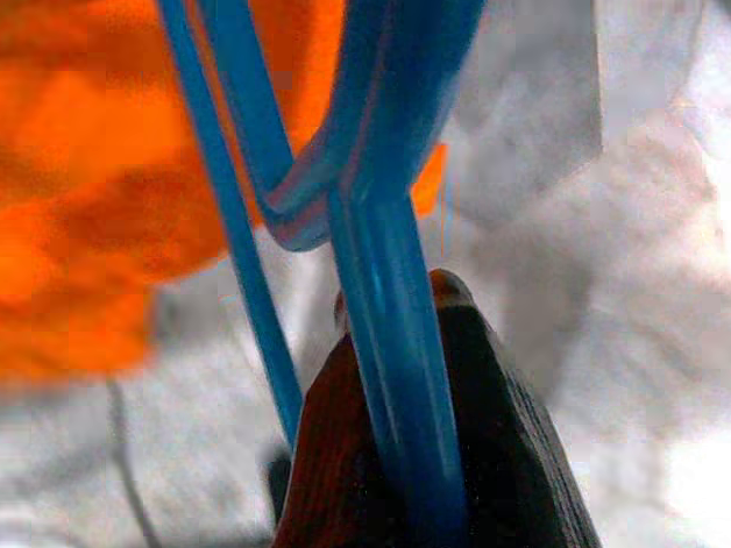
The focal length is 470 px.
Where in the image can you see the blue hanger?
[390,346]

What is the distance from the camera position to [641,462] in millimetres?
608

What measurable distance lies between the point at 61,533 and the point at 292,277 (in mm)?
639

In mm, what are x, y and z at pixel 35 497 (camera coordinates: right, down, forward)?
(-615, 416, 883)

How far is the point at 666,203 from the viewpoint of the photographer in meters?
0.629

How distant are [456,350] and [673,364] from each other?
674mm

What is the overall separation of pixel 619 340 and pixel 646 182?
0.718ft

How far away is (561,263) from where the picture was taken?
658 millimetres

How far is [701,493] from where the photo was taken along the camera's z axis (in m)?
0.589

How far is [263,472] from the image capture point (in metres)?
0.741

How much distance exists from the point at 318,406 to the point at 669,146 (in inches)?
28.83

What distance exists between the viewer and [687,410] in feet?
1.971

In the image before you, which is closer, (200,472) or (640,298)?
(640,298)

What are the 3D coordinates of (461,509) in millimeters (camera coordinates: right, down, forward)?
(12, 28, 57)

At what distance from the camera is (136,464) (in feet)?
2.680

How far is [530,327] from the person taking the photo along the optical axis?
0.661 meters

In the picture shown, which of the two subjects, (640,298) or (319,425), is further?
(640,298)

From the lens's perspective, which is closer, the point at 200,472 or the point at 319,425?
the point at 319,425
